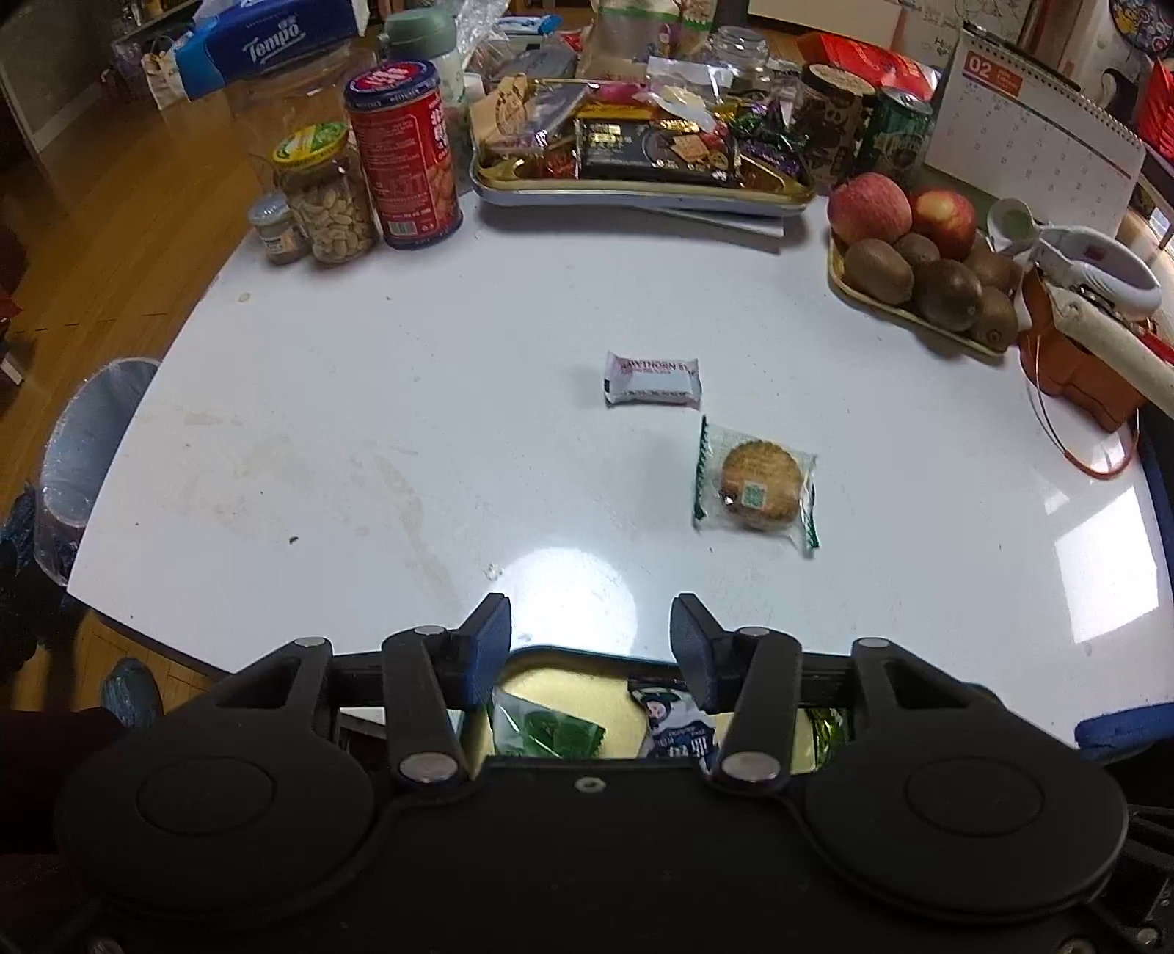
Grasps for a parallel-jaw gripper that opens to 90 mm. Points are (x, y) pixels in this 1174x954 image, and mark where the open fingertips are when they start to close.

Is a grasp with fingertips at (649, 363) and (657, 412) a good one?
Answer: Yes

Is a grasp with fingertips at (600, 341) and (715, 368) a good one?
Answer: No

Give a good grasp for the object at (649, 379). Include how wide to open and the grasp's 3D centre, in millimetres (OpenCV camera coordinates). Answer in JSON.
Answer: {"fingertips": [[588, 386], [712, 379]], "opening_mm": 85, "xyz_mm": [39, -64, 363]}

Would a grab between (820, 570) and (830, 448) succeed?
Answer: No

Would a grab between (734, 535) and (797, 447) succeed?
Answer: Yes

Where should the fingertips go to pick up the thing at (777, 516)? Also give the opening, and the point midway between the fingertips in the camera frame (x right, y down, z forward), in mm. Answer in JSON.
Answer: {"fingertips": [[700, 511], [819, 463]], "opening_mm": 90, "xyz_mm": [105, 5, 326]}

